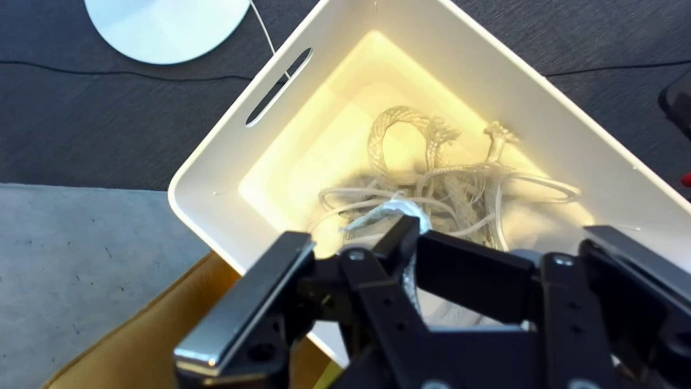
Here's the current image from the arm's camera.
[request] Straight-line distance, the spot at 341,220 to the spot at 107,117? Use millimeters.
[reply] 1044
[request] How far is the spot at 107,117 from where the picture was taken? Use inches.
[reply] 48.2
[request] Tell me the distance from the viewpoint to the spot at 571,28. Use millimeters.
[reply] 1139
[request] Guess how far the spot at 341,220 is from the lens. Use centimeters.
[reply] 50.5
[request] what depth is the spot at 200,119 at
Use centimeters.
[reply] 119.5
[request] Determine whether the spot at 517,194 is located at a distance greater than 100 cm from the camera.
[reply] No.
